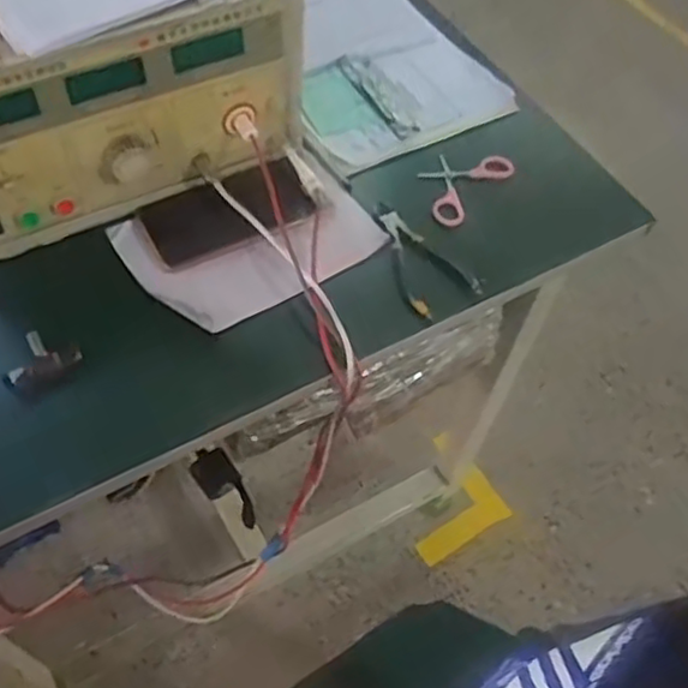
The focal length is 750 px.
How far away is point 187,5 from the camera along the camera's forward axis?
563 millimetres

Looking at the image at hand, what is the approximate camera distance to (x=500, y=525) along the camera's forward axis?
1399 mm

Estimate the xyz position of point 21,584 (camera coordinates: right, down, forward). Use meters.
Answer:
(-0.508, 0.379, 1.156)

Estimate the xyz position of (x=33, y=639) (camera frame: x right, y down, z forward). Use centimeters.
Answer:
(-48.3, 46.0, 114.0)

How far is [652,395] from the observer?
1.66 meters

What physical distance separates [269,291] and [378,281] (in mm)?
134

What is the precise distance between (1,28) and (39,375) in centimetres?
24.9

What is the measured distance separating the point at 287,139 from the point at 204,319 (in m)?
0.21

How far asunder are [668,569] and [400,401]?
86.9 centimetres

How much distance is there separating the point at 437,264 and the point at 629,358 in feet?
4.09

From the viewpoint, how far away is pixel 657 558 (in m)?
1.38

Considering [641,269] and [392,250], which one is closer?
[392,250]

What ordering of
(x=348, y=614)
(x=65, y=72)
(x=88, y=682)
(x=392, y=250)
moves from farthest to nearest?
1. (x=348, y=614)
2. (x=88, y=682)
3. (x=392, y=250)
4. (x=65, y=72)

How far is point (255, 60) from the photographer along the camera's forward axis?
2.065 ft

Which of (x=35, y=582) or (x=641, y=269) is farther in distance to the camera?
(x=641, y=269)

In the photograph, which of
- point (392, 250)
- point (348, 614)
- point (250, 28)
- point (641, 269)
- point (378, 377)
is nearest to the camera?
point (250, 28)

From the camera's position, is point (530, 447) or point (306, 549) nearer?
point (306, 549)

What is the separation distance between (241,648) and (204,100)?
90.6 cm

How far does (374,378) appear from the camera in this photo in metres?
0.75

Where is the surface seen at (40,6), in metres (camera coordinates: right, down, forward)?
(-0.216, -0.240, 0.538)

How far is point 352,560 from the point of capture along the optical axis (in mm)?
1320

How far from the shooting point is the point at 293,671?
3.927ft

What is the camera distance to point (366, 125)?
2.522 ft
